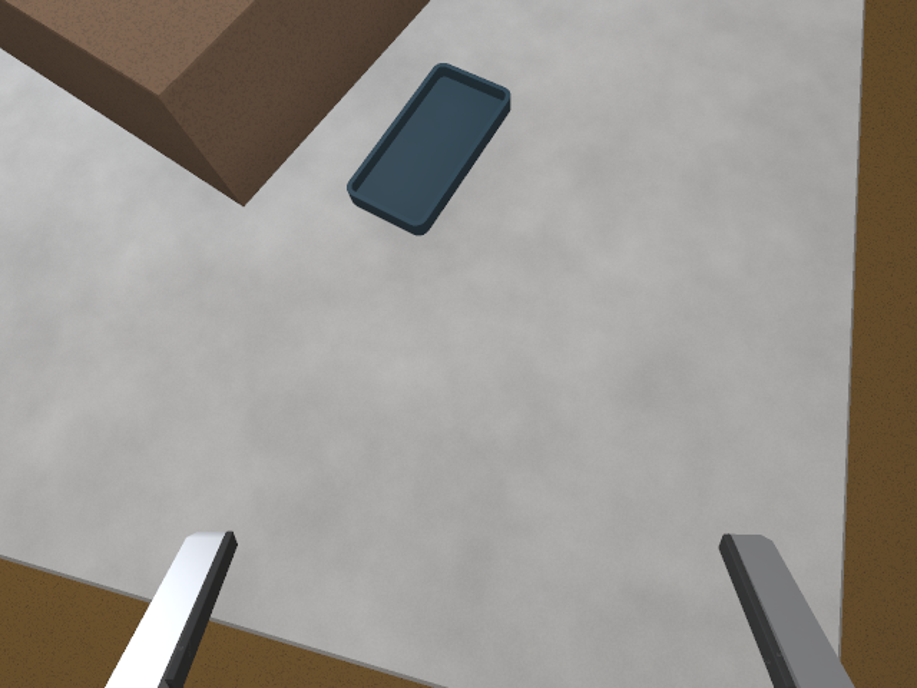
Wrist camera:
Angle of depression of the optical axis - 70°
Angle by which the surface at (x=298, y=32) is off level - 90°
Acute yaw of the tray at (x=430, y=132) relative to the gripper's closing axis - 59°
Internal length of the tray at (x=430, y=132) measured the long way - 9.5cm
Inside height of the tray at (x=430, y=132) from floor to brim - 0.8cm
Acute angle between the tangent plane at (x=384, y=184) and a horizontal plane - 0°
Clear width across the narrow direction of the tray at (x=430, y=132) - 4.5cm
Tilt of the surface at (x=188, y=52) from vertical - 90°
